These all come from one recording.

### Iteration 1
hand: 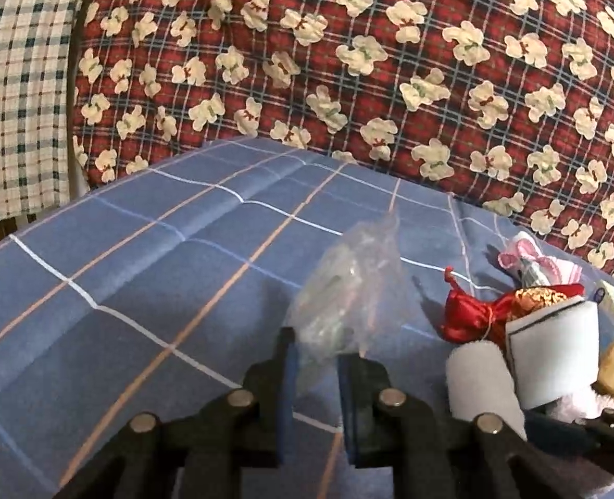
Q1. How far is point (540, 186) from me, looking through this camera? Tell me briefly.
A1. The scene depth at point (540, 186) is 16.9 in.

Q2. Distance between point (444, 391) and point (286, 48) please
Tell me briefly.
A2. The estimated distance from point (286, 48) to point (444, 391) is 19.8 in.


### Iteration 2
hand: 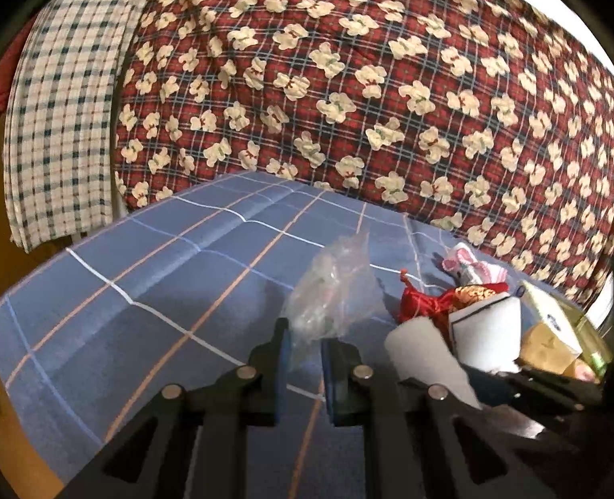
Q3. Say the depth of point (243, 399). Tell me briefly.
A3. The distance from the camera to point (243, 399) is 2.6 in.

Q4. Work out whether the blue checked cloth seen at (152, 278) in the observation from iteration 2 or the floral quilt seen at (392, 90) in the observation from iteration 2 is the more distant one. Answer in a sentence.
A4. Of the blue checked cloth seen at (152, 278) in the observation from iteration 2 and the floral quilt seen at (392, 90) in the observation from iteration 2, the one sitting further away is the floral quilt.


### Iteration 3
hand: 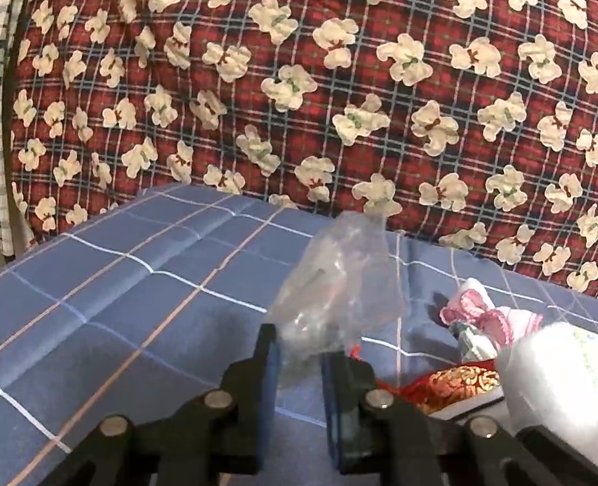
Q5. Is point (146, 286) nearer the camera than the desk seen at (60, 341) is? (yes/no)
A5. no

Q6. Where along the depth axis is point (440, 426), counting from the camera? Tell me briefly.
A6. The camera's distance to point (440, 426) comes out to 2.7 in.

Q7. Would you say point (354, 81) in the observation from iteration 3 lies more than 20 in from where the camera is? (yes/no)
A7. no

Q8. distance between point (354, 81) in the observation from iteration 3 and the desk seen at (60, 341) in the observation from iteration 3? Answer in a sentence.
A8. In the real scene, point (354, 81) in the observation from iteration 3 and the desk seen at (60, 341) in the observation from iteration 3 are separated by 17.1 in, point to point.

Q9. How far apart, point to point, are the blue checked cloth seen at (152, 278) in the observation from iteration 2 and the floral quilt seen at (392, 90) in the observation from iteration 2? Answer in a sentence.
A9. Measured point to point, the blue checked cloth seen at (152, 278) in the observation from iteration 2 and the floral quilt seen at (392, 90) in the observation from iteration 2 are 19.1 in apart.

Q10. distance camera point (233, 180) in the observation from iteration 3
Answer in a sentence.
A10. In camera coordinates, point (233, 180) in the observation from iteration 3 has a depth of 21.4 in.

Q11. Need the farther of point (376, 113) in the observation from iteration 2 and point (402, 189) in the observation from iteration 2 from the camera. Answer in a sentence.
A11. As for point (376, 113) in the observation from iteration 2 and point (402, 189) in the observation from iteration 2, the farther away is point (402, 189) in the observation from iteration 2.

